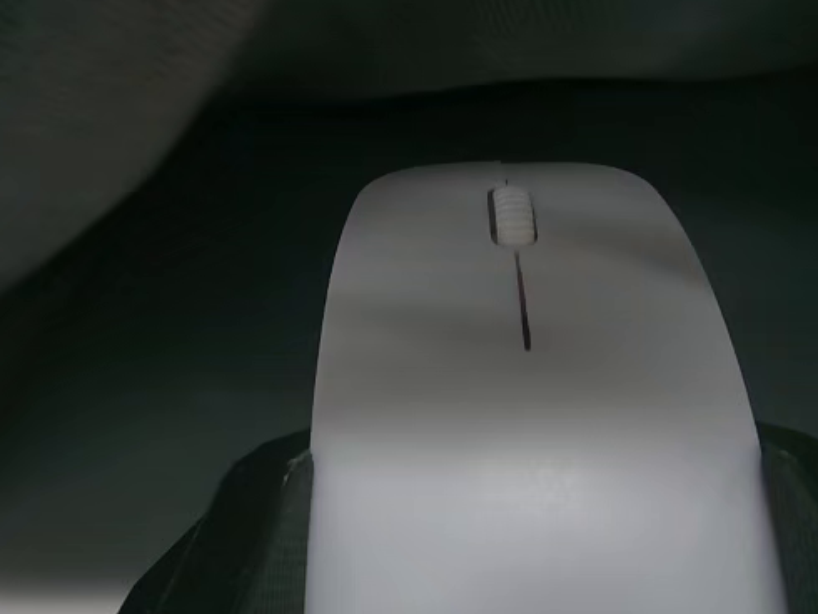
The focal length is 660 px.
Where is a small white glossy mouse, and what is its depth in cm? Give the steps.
Pixel: (546, 588)
Opposite edges: (316, 471), (758, 471)
Size in the image = 758 − 316 = 442 px
Real size ≈ 5.2 cm
Depth = focal length × real size ÷ size in the image = 660 × 5.2 ÷ 442 = 7.8 cm
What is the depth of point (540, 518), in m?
0.073
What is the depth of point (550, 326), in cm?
8.6
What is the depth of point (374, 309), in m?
0.089
